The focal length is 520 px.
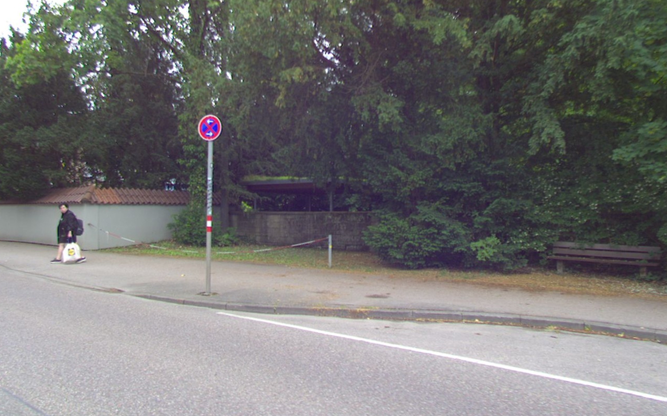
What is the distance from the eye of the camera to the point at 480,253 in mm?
11220

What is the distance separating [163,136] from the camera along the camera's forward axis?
68.7 feet

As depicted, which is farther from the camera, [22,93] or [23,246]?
[23,246]

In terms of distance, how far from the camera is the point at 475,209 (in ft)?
41.2

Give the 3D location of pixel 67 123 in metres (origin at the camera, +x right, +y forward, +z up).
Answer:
(-8.89, 16.81, 2.76)

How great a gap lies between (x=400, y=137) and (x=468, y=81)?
2.51 metres

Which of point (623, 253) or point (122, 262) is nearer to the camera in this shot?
point (623, 253)

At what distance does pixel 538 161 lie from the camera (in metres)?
13.9

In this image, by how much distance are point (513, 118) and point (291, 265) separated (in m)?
6.28

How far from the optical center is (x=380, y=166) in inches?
483

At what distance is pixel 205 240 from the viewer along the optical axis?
703 inches

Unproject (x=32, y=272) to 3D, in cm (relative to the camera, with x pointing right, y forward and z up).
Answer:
(-686, 1156, -144)

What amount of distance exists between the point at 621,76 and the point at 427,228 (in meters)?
5.07

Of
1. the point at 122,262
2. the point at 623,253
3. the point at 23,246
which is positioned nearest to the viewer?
the point at 623,253

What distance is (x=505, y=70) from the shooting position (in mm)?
12389

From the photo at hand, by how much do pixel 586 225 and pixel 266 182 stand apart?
11.7 meters

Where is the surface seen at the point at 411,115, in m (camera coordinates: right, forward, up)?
(1.87, 12.63, 2.17)

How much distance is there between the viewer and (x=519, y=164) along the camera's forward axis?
12.1 metres

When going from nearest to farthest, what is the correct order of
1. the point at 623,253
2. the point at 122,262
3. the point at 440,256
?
the point at 623,253 < the point at 440,256 < the point at 122,262

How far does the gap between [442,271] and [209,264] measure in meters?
5.56

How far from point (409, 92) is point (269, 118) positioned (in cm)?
415

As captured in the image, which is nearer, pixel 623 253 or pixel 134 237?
pixel 623 253

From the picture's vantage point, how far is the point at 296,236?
18.8 metres
